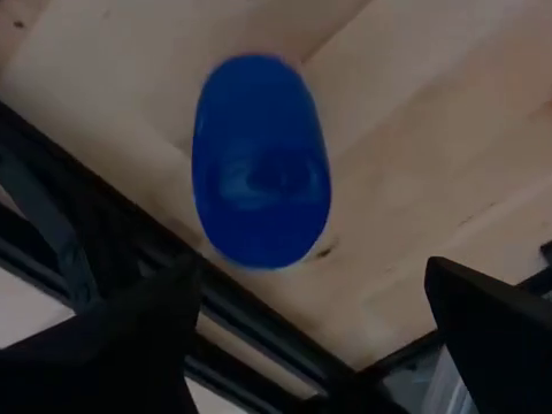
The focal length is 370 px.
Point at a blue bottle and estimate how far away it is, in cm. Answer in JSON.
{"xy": [261, 165], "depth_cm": 9.8}
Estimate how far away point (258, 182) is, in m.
0.100
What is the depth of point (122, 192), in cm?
20.6
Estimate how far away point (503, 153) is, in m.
0.199
